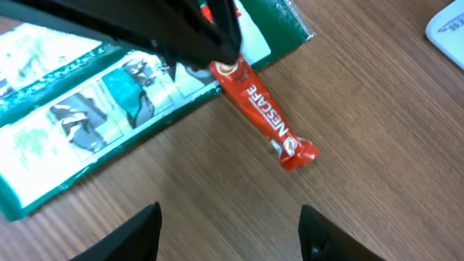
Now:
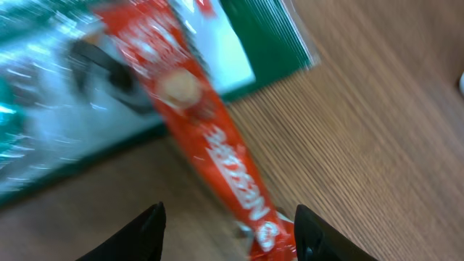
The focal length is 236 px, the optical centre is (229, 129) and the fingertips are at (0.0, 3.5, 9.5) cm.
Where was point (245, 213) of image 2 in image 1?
[274, 133]
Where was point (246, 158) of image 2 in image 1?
[271, 100]
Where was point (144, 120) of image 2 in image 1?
[208, 86]
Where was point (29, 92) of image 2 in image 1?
[145, 77]
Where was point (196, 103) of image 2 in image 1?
[236, 71]
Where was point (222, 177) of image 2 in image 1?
[258, 112]
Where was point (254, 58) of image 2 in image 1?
[269, 38]
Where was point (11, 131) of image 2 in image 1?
[140, 99]
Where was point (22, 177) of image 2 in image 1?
[147, 123]
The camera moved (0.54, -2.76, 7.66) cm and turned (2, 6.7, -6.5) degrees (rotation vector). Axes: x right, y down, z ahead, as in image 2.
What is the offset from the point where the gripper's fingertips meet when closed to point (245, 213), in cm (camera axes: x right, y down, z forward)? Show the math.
Same point in image 1: (274, 133)
Lens distortion: small
Without the rotation = (274, 133) rotated by (-2, -6.7, 6.5) degrees = (245, 145)
Shift in y = 145 − 213 = -68 px
Pixels from centre = 145 − 129 = 16 px
Depth = (focal length × move down − pixels from centre × move ahead) ÷ shift = (236 × (-2.76) − 16 × 7.66) ÷ (-68) = (-651.36 − 122.56) ÷ (-68) = -773.92 ÷ (-68) = 11.4 cm
Right of the camera = (x − centre x) × depth ÷ focal length = (245 − 229) × 11.4 ÷ 236 = 0.8 cm
Down from the camera = (y − centre y) × depth ÷ focal length = (213 − 129) × 11.4 ÷ 236 = 4.1 cm
Offset = (right, down, depth) − fingertips = (0.8, 4.1, 11.4) − (0.0, 3.5, 9.5) = (0.8, 0.6, 1.9) cm
Between the fingers? no
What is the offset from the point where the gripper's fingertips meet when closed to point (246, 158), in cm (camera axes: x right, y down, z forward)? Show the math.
Same point in image 1: (271, 100)
Lens distortion: small
Without the rotation = (271, 100) rotated by (-2, -6.7, 6.5) degrees = (245, 112)
Shift in y = 112 − 158 = -46 px
Pixels from centre = 112 − 129 = -17 px
Depth = (focal length × move down − pixels from centre × move ahead) ÷ shift = (236 × (-2.76) − (-17) × 7.66) ÷ (-46) = (-651.36 − (-130.22)) ÷ (-46) = -521.14 ÷ (-46) = 11.3 cm
Right of the camera = (x − centre x) × depth ÷ focal length = (246 − 229) × 11.3 ÷ 236 = 0.8 cm
Down from the camera = (y − centre y) × depth ÷ focal length = (158 − 129) × 11.3 ÷ 236 = 1.4 cm
Offset = (right, down, depth) − fingertips = (0.8, 1.4, 11.3) − (0.0, 3.5, 9.5) = (0.8, -2.1, 1.8) cm
Between the fingers? no
